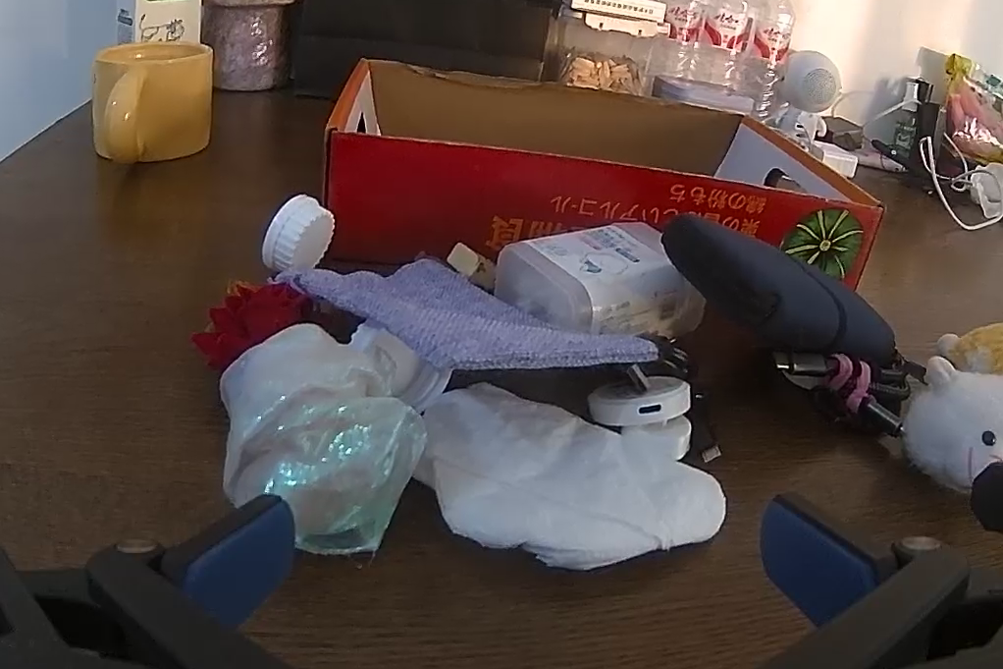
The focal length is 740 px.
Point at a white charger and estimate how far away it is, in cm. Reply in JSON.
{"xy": [643, 403], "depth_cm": 27.1}
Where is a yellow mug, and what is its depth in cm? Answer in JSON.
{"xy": [152, 103], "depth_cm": 45.6}
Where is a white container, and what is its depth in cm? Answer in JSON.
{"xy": [594, 280], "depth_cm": 31.6}
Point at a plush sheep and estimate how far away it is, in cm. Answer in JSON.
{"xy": [1001, 418], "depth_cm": 26.5}
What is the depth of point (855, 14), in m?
0.872
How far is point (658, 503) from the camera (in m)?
0.237
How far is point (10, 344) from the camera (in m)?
0.268
